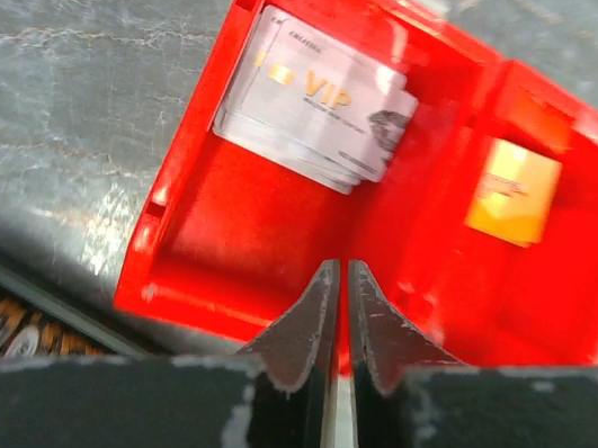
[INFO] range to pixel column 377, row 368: 72 millimetres.
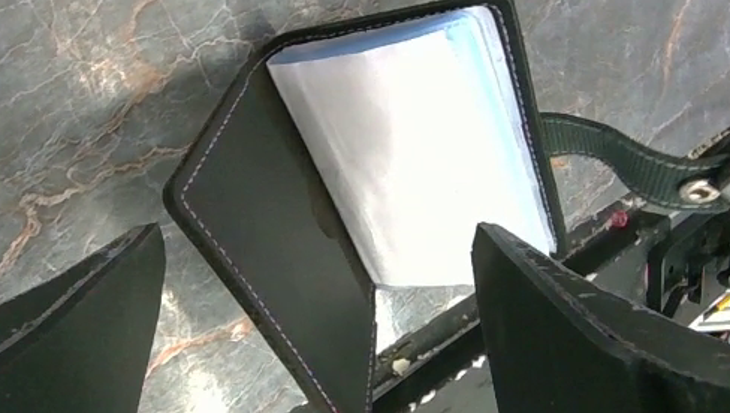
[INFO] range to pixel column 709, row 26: 382 millimetres.
